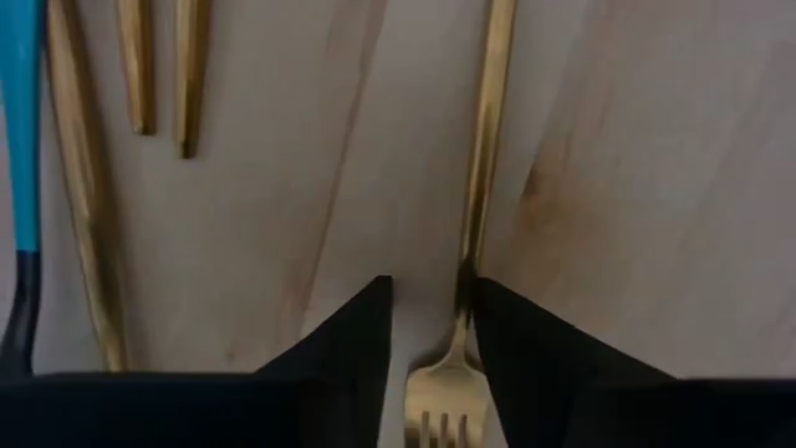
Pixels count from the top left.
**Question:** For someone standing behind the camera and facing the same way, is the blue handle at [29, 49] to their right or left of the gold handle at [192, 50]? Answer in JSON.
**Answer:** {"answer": "left"}

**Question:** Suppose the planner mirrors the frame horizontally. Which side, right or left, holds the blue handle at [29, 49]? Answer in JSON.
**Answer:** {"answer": "right"}

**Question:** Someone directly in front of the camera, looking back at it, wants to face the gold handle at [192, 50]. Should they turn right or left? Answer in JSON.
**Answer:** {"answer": "right"}

